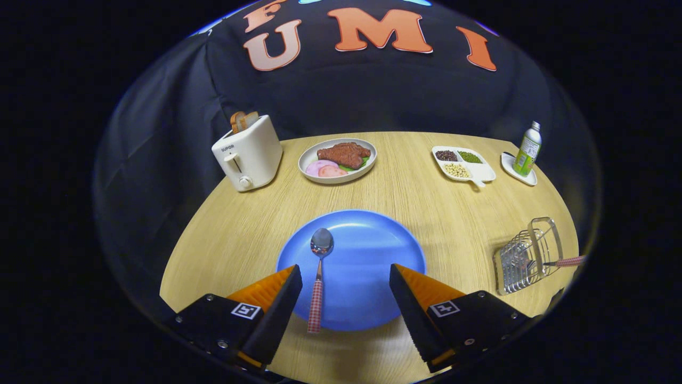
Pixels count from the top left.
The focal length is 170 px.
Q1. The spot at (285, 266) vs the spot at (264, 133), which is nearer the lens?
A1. The spot at (285, 266)

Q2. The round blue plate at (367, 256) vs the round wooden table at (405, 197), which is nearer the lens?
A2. The round blue plate

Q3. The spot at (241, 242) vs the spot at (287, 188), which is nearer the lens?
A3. The spot at (241, 242)

